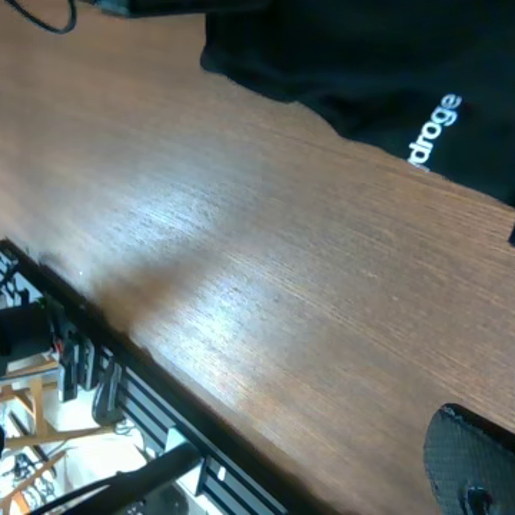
Euclidean distance, fingertips → the small white logo at pixel (447, 112) (centimeters)? Answer in a sentence. From the fingertips, the distance to the small white logo at pixel (447, 112) comes to 20.9 cm.
Euclidean distance, fingertips → the black garment at pixel (509, 92) (centimeters)? Answer in a sentence. From the fingertips, the distance to the black garment at pixel (509, 92) comes to 20.9 cm.
